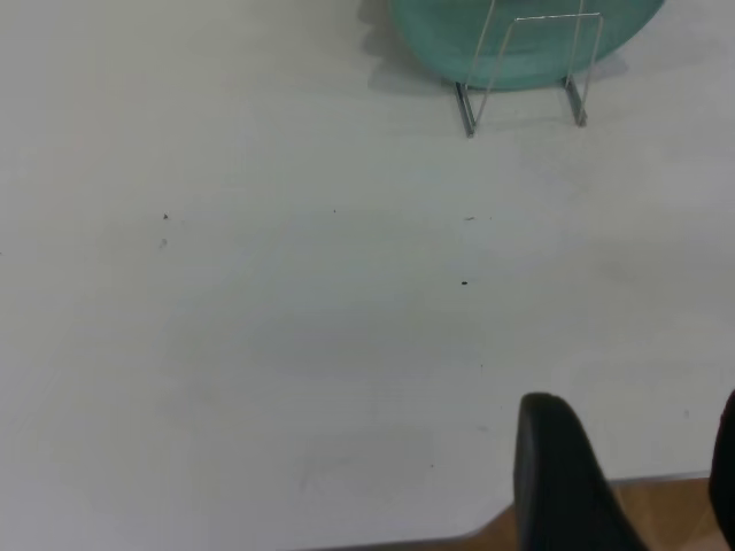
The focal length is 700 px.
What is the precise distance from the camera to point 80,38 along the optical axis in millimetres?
597

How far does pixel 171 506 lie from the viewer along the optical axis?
0.427m

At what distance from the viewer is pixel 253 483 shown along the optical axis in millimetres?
435

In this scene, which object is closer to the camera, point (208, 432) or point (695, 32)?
point (208, 432)

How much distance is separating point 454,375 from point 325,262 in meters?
0.123

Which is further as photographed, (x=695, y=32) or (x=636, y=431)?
(x=695, y=32)

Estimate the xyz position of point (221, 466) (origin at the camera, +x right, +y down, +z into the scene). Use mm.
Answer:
(-96, 114, 440)

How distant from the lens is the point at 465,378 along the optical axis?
1.529 ft

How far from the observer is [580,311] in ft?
1.597

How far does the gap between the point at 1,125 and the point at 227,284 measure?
0.769 ft

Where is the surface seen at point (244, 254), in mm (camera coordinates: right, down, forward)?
(-95, -21, 508)

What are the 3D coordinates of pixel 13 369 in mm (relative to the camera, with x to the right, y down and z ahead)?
(-242, 57, 475)

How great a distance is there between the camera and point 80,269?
1.659ft

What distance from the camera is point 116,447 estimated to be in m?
0.446

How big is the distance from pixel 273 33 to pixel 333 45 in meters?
0.052

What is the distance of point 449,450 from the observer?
0.444 meters

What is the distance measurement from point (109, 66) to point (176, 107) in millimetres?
73

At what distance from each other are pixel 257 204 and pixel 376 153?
0.100 meters

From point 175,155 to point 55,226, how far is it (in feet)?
0.333

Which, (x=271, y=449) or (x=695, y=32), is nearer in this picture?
(x=271, y=449)

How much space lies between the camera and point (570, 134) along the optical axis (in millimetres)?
562
